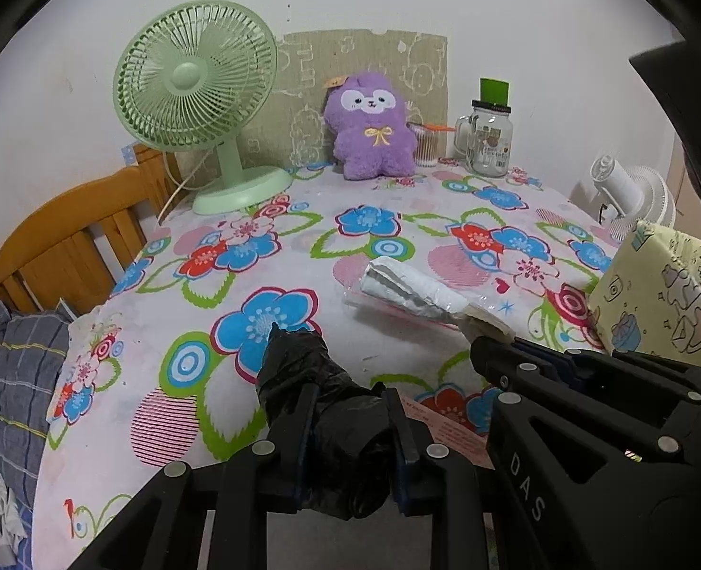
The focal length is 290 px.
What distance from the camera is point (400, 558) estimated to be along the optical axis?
0.086m

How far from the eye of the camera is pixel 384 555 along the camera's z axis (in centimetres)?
8.8

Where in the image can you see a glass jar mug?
(485, 137)

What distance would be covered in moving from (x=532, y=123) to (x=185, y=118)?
70.9 cm

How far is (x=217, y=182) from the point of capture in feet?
1.492

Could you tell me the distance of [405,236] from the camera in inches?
11.69

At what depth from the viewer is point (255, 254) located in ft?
0.950

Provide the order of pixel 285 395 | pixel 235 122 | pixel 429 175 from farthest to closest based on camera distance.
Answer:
pixel 429 175
pixel 235 122
pixel 285 395

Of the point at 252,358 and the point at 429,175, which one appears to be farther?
the point at 429,175

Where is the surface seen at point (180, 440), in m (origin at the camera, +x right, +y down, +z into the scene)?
(-0.104, 0.091, 0.137)

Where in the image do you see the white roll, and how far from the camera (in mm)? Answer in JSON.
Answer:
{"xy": [411, 290], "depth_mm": 147}

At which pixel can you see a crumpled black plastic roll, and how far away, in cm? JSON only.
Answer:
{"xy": [305, 365], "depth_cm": 12.5}

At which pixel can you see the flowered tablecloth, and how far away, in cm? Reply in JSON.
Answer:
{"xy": [249, 251], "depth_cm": 29.6}

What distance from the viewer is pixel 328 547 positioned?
9.3 centimetres

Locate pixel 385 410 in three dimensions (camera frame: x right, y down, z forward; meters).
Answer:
(0.011, 0.040, 0.087)

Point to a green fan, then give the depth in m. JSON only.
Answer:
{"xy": [196, 91], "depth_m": 0.250}

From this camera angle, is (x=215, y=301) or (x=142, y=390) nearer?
(x=142, y=390)

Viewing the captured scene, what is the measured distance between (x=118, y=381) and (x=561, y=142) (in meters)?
0.952

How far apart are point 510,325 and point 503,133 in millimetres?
399

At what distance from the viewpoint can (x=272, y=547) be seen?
0.092 m

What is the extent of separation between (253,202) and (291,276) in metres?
0.208

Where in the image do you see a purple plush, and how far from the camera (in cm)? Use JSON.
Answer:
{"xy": [372, 122], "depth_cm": 41.0}

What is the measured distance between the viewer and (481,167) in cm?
45.8
